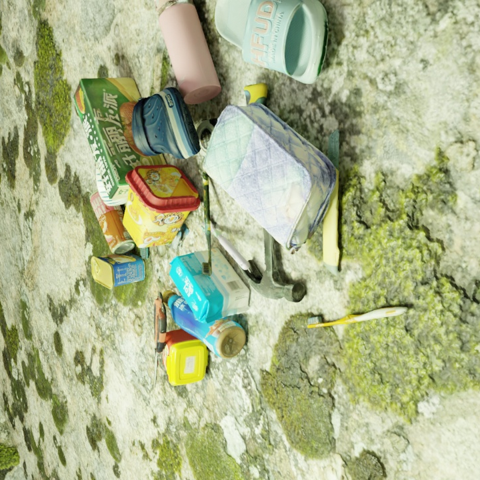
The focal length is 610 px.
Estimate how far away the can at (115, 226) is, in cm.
134.7
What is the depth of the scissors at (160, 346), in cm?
119.3
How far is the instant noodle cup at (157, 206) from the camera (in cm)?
110.7
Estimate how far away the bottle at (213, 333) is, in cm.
111.3
